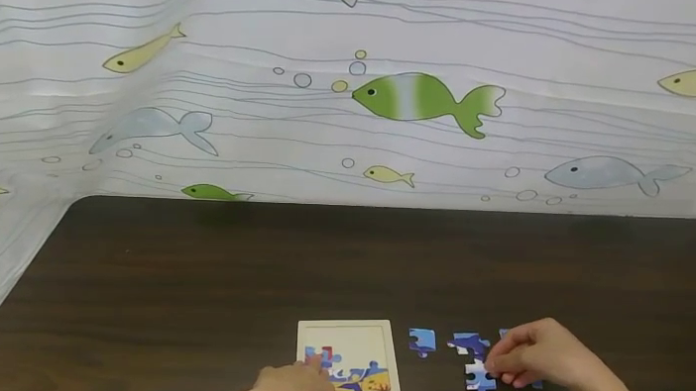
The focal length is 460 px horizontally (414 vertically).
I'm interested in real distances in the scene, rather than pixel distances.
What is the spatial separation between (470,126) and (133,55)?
377mm

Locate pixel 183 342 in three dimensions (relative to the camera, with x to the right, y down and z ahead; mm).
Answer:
(-183, 182, 497)

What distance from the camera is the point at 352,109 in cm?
56.8

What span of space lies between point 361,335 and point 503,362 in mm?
158

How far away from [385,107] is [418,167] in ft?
0.341

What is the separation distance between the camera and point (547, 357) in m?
0.428

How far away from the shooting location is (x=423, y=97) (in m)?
0.559

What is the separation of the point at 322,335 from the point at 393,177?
0.252m

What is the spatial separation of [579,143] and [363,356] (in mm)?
380

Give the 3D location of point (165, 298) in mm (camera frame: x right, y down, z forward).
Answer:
(-224, 140, 552)

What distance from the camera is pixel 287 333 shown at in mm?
520

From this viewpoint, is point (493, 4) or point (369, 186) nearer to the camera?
point (493, 4)

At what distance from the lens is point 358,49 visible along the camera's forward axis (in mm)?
505

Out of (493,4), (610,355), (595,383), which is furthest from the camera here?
(610,355)

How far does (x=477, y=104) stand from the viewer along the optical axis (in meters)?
0.550

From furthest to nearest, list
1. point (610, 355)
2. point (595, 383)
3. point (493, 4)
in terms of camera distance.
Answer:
point (610, 355) → point (493, 4) → point (595, 383)

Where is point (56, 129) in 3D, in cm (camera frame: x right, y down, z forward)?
(-31.6, -7.9, 50.7)

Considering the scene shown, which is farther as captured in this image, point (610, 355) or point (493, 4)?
point (610, 355)

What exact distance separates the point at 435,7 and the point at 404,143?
0.183 m

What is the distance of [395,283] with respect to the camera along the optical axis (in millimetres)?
599

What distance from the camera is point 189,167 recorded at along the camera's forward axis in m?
0.644

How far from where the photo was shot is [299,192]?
0.667 metres

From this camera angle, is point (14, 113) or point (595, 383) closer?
point (595, 383)
